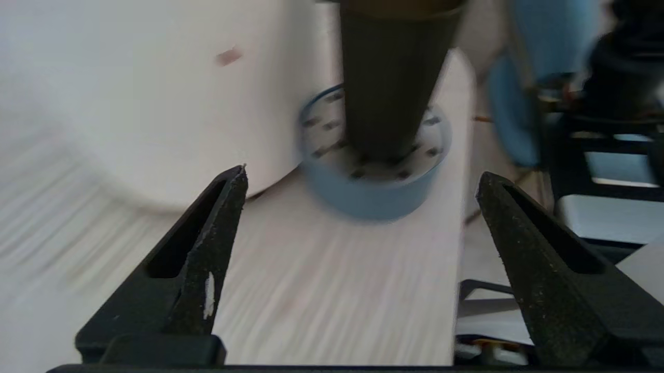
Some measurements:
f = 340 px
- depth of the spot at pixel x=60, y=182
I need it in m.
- Its depth is about 0.303 m.
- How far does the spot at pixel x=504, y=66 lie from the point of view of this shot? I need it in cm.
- The depth is 88.6 cm.
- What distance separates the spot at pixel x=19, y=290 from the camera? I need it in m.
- Approximately 0.244 m.
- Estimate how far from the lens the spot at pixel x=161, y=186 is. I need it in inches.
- 10.0 in or so.
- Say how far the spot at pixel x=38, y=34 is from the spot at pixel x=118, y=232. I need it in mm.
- ~157 mm
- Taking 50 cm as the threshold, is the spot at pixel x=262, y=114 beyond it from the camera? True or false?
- False.
